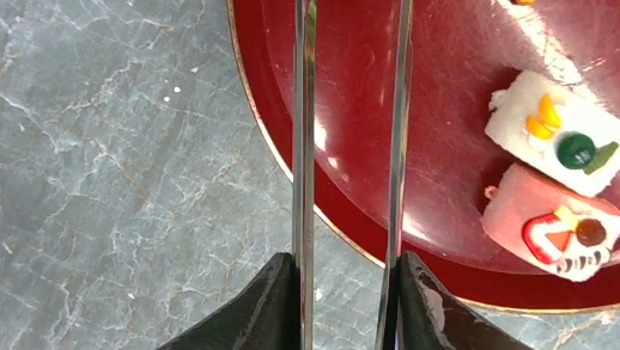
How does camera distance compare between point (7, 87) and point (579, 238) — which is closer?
point (579, 238)

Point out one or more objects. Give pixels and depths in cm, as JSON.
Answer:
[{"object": "white roll cake", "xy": [560, 133], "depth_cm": 19.6}, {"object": "dark-red tray", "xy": [353, 136], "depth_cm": 25.8}, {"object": "pink cake", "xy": [552, 223], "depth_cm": 20.2}]

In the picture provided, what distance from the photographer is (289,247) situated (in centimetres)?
28.1

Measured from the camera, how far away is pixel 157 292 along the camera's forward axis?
29.7 cm

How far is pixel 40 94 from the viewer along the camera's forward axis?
27.3 centimetres

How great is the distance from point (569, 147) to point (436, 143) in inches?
2.89

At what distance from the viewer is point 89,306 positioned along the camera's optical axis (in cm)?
30.4

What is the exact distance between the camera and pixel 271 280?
0.378ft

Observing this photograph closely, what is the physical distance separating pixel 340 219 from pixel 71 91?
15.0 cm

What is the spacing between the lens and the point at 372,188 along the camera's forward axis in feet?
0.865

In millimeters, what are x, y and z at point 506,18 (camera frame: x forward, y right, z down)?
(235, 91, -72)

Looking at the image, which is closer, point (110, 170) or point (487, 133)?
point (487, 133)

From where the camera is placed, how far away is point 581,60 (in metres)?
0.236

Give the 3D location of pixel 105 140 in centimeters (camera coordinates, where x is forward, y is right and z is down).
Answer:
(27.6, -10.4, -1.7)

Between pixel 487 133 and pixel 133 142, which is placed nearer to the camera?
pixel 487 133

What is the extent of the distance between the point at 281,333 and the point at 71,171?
9.00 inches

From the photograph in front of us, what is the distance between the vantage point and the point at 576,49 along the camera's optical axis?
23.5 cm

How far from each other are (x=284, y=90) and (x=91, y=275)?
0.504 feet
